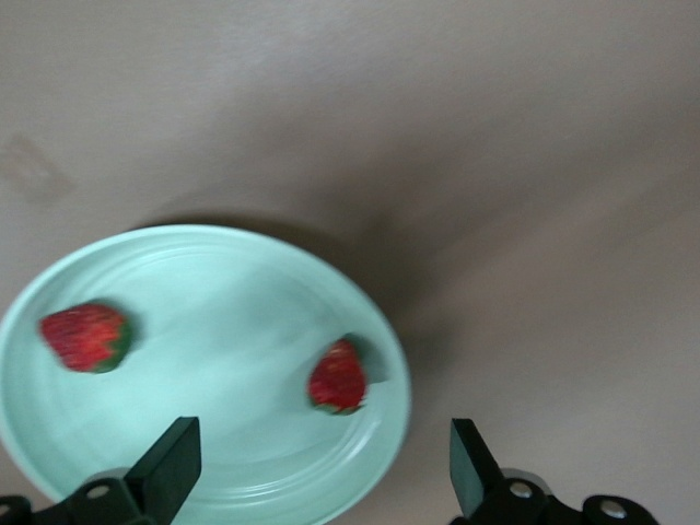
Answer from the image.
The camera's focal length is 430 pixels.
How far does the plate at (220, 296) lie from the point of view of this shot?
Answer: About 21.0 centimeters.
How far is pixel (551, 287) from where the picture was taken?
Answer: About 23.1 centimeters.
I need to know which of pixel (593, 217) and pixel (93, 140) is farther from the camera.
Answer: Pixel (593, 217).
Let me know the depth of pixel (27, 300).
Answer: About 17.9 centimeters.
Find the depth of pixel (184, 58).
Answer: About 17.3 centimeters.
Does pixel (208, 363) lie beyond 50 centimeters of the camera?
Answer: No.
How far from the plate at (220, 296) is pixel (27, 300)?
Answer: About 7.9 centimeters.
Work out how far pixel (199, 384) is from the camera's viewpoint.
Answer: About 22.8 centimeters.
